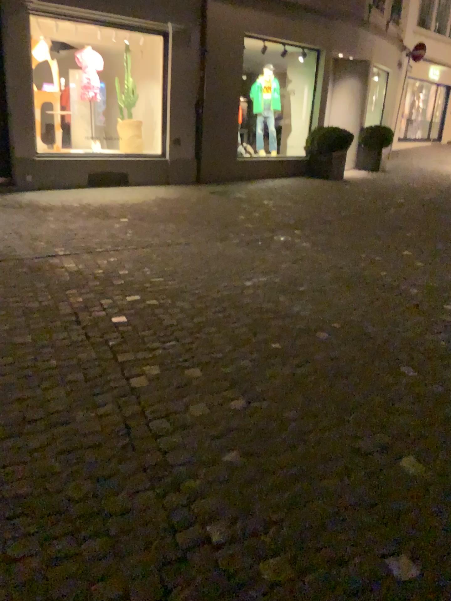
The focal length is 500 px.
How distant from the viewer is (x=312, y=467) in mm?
2041

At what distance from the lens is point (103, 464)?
77.9 inches

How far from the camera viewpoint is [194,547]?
1.64 metres

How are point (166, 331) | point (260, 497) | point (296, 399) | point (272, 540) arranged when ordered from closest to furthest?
1. point (272, 540)
2. point (260, 497)
3. point (296, 399)
4. point (166, 331)

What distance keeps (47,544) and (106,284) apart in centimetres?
252

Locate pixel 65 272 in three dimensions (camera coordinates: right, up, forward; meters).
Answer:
(-1.33, 0.18, 4.19)

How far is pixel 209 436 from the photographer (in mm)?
2184

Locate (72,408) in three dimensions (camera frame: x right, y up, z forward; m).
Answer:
(-0.71, -0.53, 2.33)

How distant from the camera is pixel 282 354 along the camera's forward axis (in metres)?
2.95

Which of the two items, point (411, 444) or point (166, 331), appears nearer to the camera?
point (411, 444)

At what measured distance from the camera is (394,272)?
465 cm

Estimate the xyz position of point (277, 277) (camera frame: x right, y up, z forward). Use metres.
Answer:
(0.45, 0.14, 4.29)

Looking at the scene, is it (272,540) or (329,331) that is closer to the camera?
(272,540)

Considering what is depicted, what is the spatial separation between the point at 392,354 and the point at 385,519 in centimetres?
139

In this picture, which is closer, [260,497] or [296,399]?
[260,497]

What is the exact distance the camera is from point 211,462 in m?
2.03

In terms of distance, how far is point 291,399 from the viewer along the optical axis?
8.24ft

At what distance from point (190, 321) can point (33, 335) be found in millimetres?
978

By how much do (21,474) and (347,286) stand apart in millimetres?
2997

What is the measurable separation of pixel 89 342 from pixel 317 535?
176 centimetres

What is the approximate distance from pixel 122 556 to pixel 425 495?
116cm

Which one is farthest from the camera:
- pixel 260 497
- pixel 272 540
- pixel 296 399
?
pixel 296 399

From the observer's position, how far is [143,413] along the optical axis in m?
2.32
